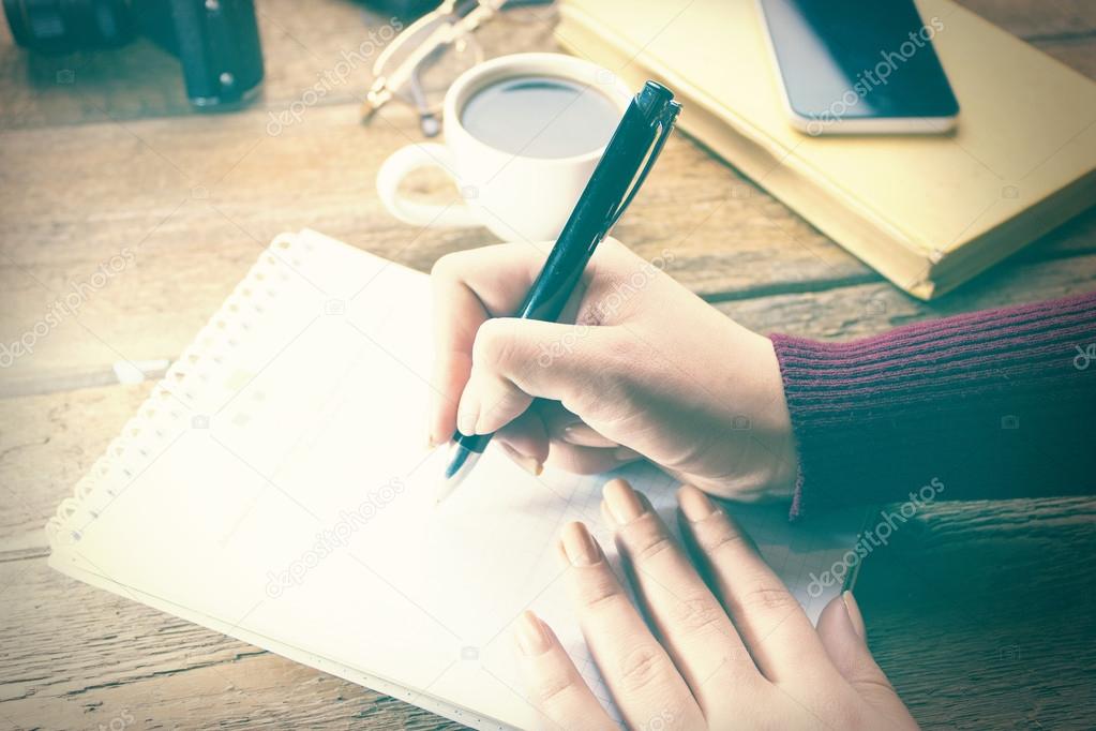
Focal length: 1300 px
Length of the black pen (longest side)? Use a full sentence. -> Taking its longest dimension, the black pen measures about 5.4 inches.
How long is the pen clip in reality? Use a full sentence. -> The overall length of the pen clip works out to 1.7 inches.
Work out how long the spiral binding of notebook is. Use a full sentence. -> At full length, the spiral binding of notebook measures close to 5.0 inches.
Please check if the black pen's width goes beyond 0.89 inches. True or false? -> false
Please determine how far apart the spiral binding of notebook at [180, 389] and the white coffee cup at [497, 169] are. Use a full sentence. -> From the spiral binding of notebook at [180, 389] to the white coffee cup at [497, 169] it is 4.9 inches.
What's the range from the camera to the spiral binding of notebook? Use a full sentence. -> The estimated depth of the spiral binding of notebook from the camera is 16.3 inches.
